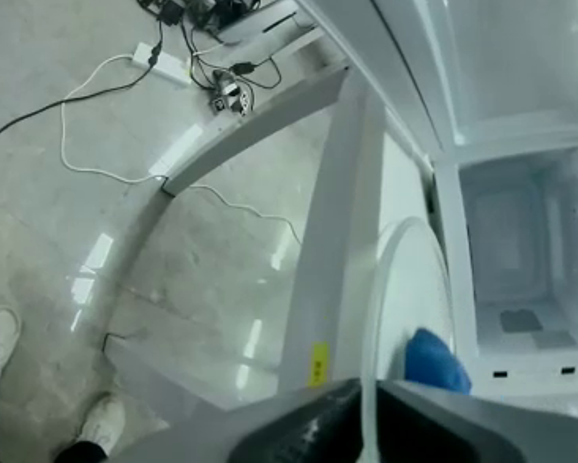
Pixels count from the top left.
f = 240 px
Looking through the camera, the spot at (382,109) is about 7.8 inches away.
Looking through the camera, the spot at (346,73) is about 12.5 inches away.
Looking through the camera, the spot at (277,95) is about 17.6 inches away.
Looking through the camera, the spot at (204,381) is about 27.9 inches away.
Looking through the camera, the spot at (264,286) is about 38.4 inches away.
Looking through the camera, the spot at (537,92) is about 4.4 inches away.
